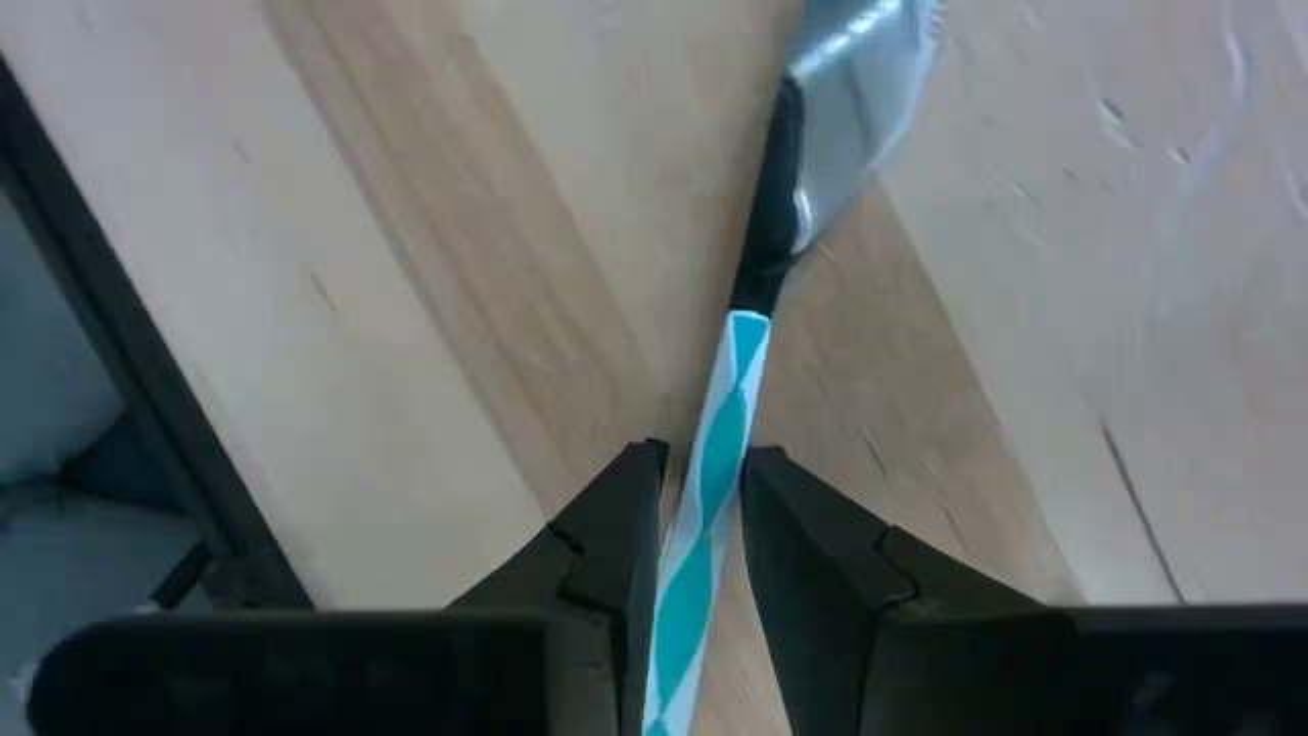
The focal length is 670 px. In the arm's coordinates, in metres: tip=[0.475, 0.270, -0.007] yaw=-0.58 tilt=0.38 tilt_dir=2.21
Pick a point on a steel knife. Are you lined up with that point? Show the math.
Steel knife: pixel (720, 442)
Going straight down, the gripper lands at: (716, 480)
Offset right in the image ~ 0.004 m
Offset up in the image ~ 0.011 m
Image right, in the arm's axes = (cos(yaw), sin(yaw)) = (cos(-0.58), sin(-0.58)) = (0.836, -0.548)
Image up, in the arm's axes = (-sin(yaw), cos(yaw)) = (0.548, 0.836)
Move = offset right * image right + offset up * image up = 0.004 * (0.836, -0.548) + 0.011 * (0.548, 0.836) = (0.009, 0.007) m
Goal = tip + move = (0.475, 0.270) + (0.009, 0.007) = (0.484, 0.277) m
Length of the move = sqrt(0.009**2 + 0.007**2) = 0.011 m
Lined up (within 0.02 m)? 0.011 < 0.02, so yes
